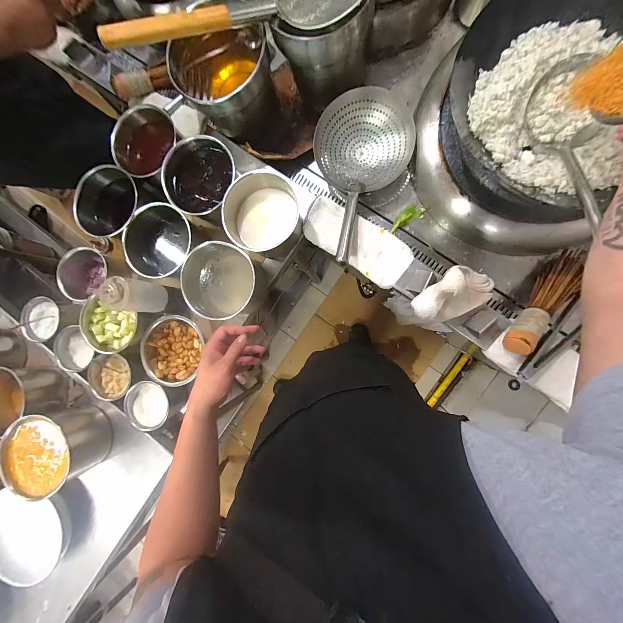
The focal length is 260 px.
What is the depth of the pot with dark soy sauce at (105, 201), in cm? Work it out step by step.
Edge pixels: (104, 165), (104, 238)
Physical span ≈ 18.6 cm
Apparent span = 238 − 165 = 73 px
Distance from the camera = focal length × physical span ÷ apparent span = 260 × 18.6 ÷ 73 = 66.2 cm
